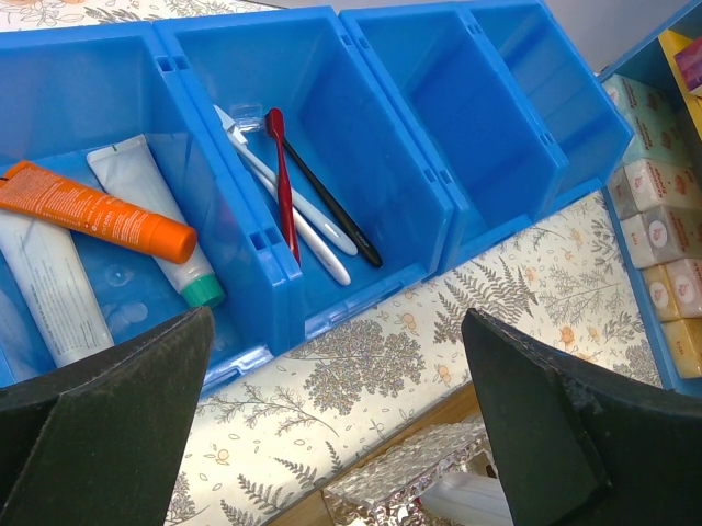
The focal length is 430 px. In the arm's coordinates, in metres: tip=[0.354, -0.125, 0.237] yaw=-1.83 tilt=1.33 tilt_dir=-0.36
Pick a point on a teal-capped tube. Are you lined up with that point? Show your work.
Teal-capped tube: at (149, 182)
Spot straight below the gripper: (227, 397)
Gap right in the image: about -0.086 m
Gap up in the image: about 0.157 m
Image right, in the arm's axes = (cos(yaw), sin(yaw)) = (cos(-1.83), sin(-1.83)) = (-0.256, -0.967)
Image up, in the arm's axes = (-sin(yaw), cos(yaw)) = (0.967, -0.256)
Move = gap right * image right + gap up * image up = -0.086 * (-0.256, -0.967) + 0.157 * (0.967, -0.256) = (0.174, 0.043) m
New position = tip + move = (0.354, -0.125) + (0.174, 0.043) = (0.528, -0.082) m
Distance to move = sqrt(0.174^2 + 0.043^2) = 0.179 m
Lined up (within 0.02 m)? 0.179 >= 0.02, so no
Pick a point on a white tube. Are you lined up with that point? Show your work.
White tube: at (48, 290)
Spot straight below the gripper: (227, 397)
Gap right in the image: about -0.131 m
Gap up in the image: about 0.057 m
Image right, in the arm's axes = (cos(yaw), sin(yaw)) = (cos(-1.83), sin(-1.83)) = (-0.256, -0.967)
Image up, in the arm's axes = (-sin(yaw), cos(yaw)) = (0.967, -0.256)
Move = gap right * image right + gap up * image up = -0.131 * (-0.256, -0.967) + 0.057 * (0.967, -0.256) = (0.089, 0.112) m
New position = tip + move = (0.354, -0.125) + (0.089, 0.112) = (0.443, -0.013) m
Distance to move = sqrt(0.089^2 + 0.112^2) = 0.143 m
Lined up (within 0.02 m)? 0.143 >= 0.02, so no
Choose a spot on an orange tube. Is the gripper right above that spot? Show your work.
Orange tube: at (99, 214)
Spot straight below the gripper: (227, 397)
Gap right in the image: about -0.111 m
Gap up in the image: about 0.109 m
Image right, in the arm's axes = (cos(yaw), sin(yaw)) = (cos(-1.83), sin(-1.83)) = (-0.256, -0.967)
Image up, in the arm's axes = (-sin(yaw), cos(yaw)) = (0.967, -0.256)
Move = gap right * image right + gap up * image up = -0.111 * (-0.256, -0.967) + 0.109 * (0.967, -0.256) = (0.134, 0.079) m
New position = tip + move = (0.354, -0.125) + (0.134, 0.079) = (0.488, -0.046) m
Distance to move = sqrt(0.134^2 + 0.079^2) = 0.156 m
Lined up (within 0.02 m)? 0.156 >= 0.02, so no
